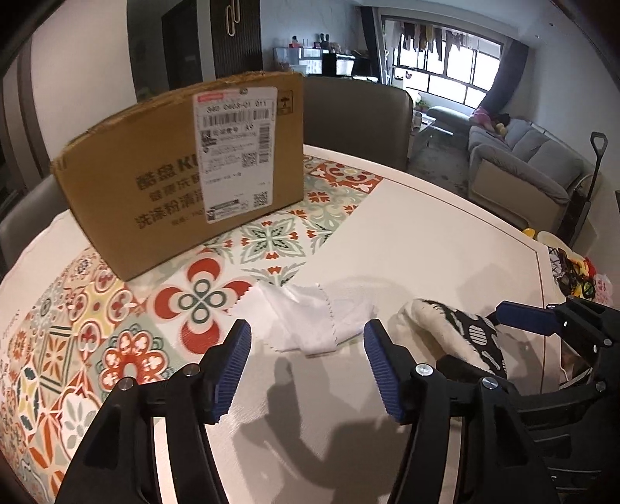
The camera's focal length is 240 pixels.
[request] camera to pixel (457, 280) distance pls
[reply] 7.7 inches
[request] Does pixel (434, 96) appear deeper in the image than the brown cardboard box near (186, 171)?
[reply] yes
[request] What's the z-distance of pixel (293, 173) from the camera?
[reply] 9.4 inches
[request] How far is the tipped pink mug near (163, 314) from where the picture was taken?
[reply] no tipped pink mug in view
